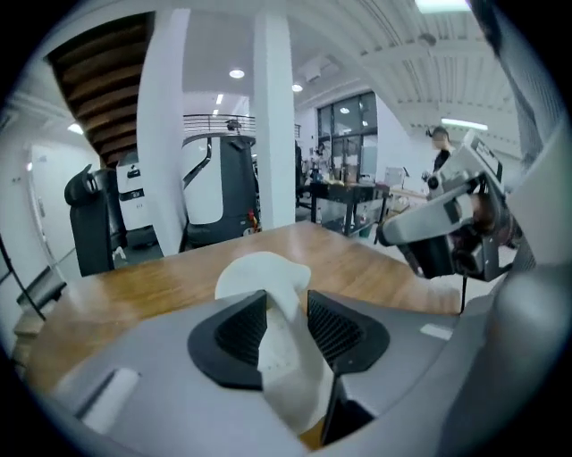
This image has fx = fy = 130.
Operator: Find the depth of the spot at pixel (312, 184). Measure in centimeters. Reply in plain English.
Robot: In this image, the depth of the spot at pixel (312, 184) is roughly 138.1 centimeters.
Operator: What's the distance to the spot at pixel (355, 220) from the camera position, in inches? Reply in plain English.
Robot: The depth of the spot at pixel (355, 220) is 63.4 inches.
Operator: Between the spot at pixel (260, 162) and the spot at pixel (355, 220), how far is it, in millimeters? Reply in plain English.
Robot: From the spot at pixel (355, 220) to the spot at pixel (260, 162) it is 1321 millimeters.
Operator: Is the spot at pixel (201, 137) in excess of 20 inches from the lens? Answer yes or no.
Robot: yes
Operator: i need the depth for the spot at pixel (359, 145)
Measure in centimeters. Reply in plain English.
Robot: The z-distance from the camera to the spot at pixel (359, 145) is 492.1 centimeters.
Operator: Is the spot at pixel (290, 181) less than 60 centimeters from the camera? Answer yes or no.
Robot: no
